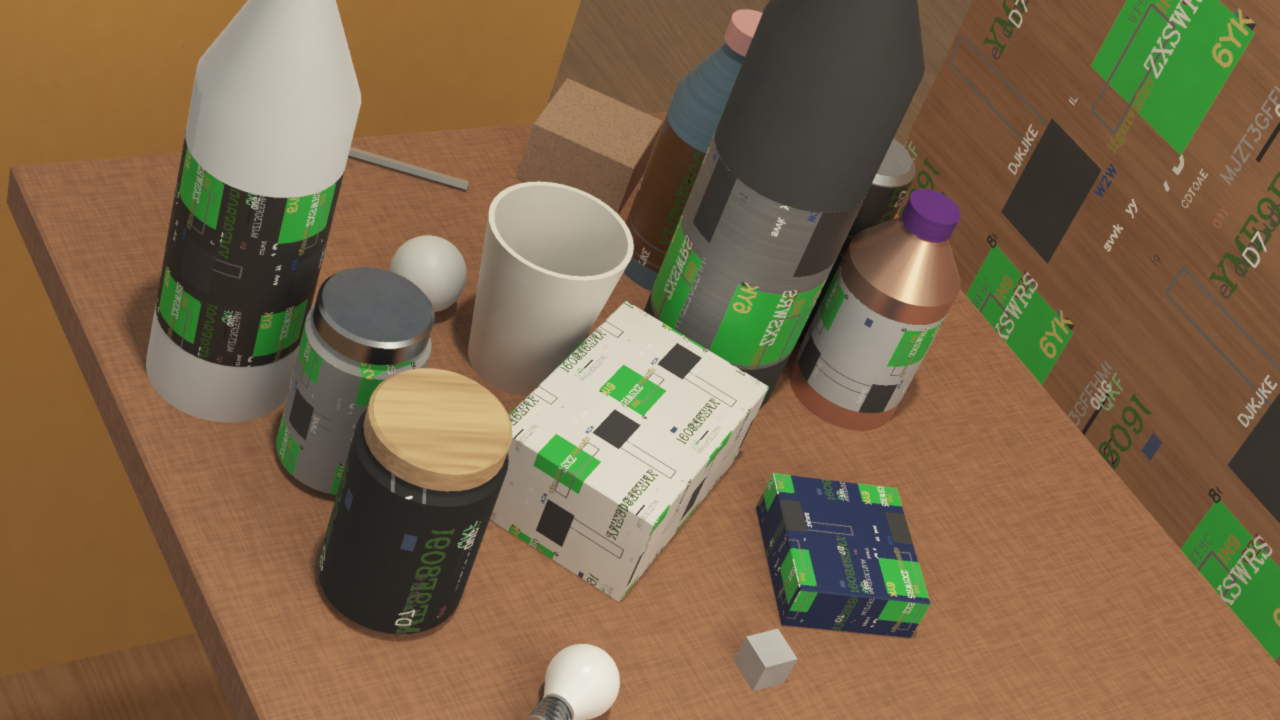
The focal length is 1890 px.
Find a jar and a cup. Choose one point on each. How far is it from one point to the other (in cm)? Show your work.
Jar: at (347, 366), depth ≈ 88.9 cm
Cup: at (534, 299), depth ≈ 98.8 cm
Offset across the image ≈ 9.0 cm
Depth offset = 98.8 - 88.9 = 9.9 cm
Total distance = √(offset across the image² + depth offset²) = √(9.0² + 9.9²) = 13.4 cm
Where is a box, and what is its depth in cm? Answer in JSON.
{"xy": [590, 144], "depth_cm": 116.2}
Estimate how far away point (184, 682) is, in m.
1.943
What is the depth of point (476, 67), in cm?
160.5
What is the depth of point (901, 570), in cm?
99.0
